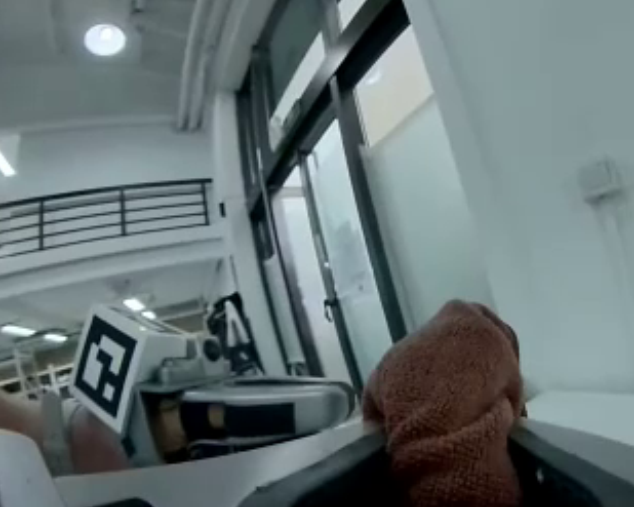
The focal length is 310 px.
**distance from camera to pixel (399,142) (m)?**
1.616m.

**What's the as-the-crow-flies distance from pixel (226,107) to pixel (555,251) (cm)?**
494.0cm.

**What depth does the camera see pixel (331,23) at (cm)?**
212.1cm.

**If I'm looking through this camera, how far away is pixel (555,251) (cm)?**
58.5cm.

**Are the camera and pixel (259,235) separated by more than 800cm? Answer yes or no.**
No.

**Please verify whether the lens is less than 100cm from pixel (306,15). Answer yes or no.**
No.

